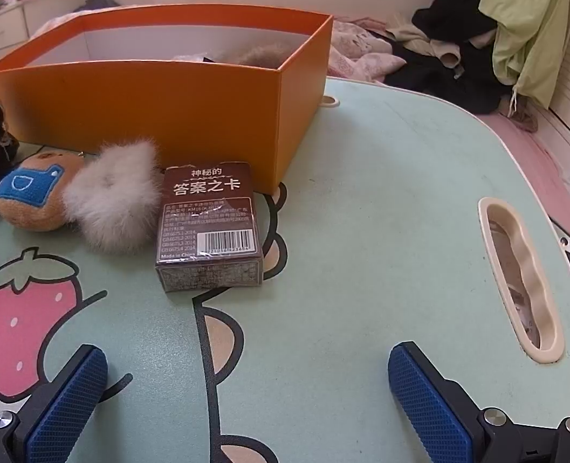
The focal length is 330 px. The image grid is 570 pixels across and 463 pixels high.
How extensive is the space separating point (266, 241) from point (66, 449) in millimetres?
116

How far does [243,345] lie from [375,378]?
5.0 cm

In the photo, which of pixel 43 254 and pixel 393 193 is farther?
pixel 393 193

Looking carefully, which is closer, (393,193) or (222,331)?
(222,331)

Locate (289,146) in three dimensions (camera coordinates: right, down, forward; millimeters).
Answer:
(3, -45, 176)

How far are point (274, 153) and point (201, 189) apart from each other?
0.04 m

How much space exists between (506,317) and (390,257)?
0.07 m

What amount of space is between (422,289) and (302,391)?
71 mm

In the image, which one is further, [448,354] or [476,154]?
[476,154]

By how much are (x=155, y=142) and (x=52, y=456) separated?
15.2 centimetres

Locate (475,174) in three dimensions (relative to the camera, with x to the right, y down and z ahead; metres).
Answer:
(0.134, -0.041, 0.204)

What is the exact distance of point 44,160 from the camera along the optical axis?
0.439 feet

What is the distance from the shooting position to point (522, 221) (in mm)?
177

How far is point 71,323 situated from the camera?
0.370ft

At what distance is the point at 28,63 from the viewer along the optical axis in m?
0.19

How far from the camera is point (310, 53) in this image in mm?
158

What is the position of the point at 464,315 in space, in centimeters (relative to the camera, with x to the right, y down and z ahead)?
(8.1, 3.6, 13.1)

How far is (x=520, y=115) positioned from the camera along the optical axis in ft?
2.60

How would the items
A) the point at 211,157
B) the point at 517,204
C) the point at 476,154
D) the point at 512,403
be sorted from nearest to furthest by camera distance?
the point at 512,403, the point at 211,157, the point at 517,204, the point at 476,154

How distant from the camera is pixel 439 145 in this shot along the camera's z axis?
0.726ft

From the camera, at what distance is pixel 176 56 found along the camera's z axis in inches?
9.45

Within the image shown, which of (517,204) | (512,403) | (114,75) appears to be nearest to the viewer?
(512,403)

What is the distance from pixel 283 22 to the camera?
0.22m
